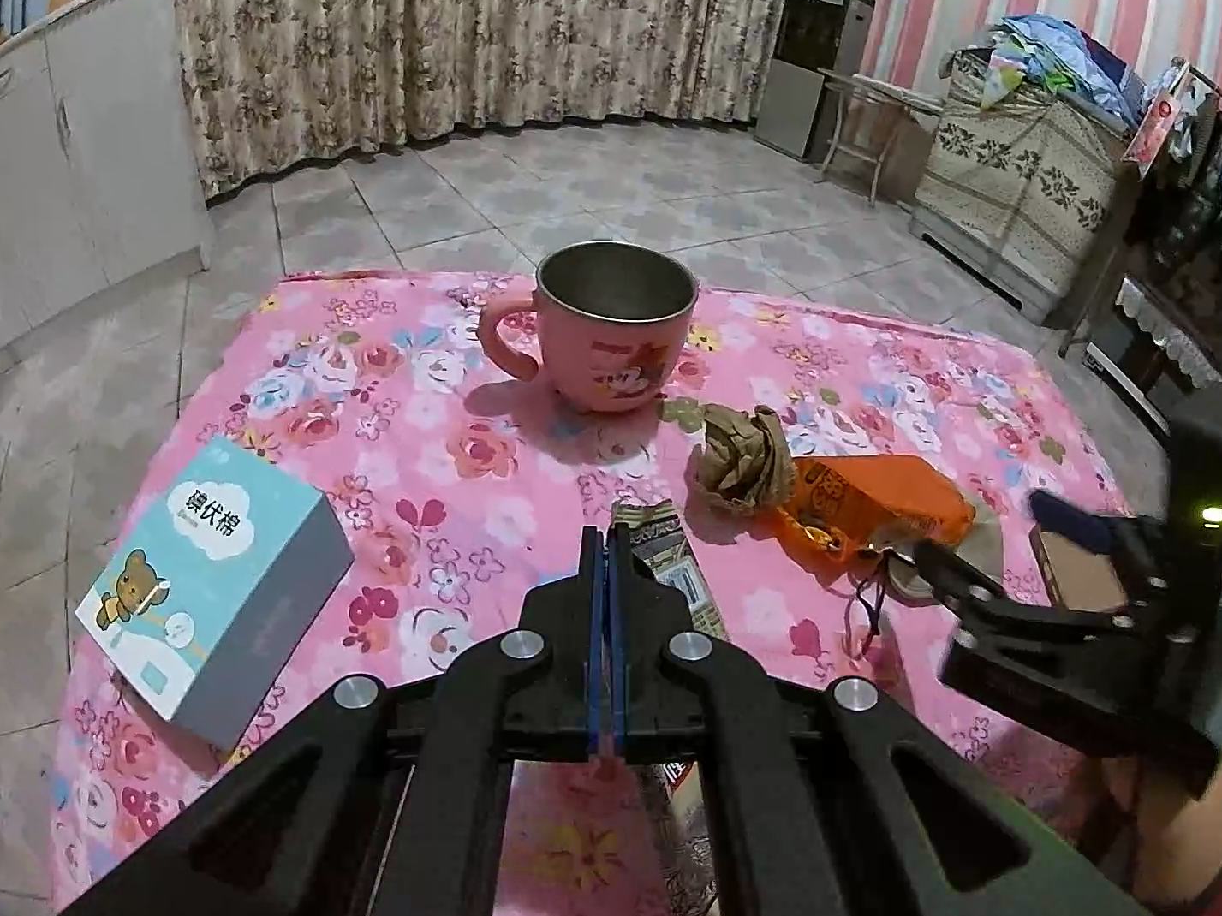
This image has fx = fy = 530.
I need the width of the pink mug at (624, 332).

0.074 m

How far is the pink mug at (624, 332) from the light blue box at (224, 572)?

0.187 m

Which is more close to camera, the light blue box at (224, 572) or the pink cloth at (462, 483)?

the light blue box

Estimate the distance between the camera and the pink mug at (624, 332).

0.228 m

